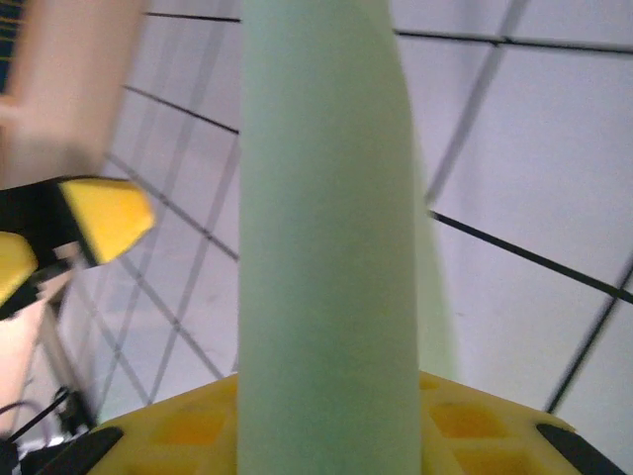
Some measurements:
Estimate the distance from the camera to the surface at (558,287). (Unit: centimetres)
18 centimeters.
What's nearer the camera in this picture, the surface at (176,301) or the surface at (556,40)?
The surface at (556,40).
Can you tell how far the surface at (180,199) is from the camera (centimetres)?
42 centimeters.
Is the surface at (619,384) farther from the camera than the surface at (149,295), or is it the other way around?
The surface at (149,295).
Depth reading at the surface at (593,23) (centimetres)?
18 centimeters.
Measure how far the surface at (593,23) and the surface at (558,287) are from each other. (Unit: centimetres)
13 centimeters.
